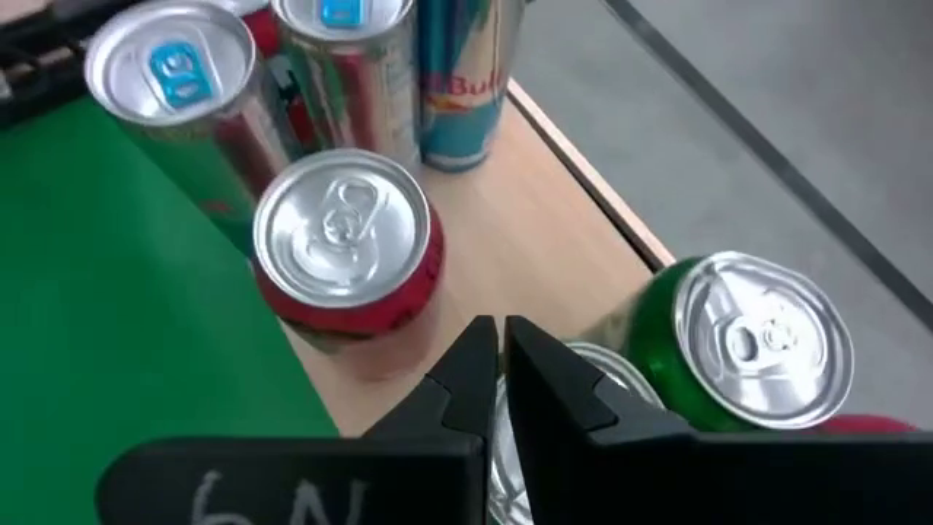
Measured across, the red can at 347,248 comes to 0.057 meters.
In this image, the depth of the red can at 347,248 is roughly 0.143 meters.
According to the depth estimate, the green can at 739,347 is 0.142 meters from the camera.
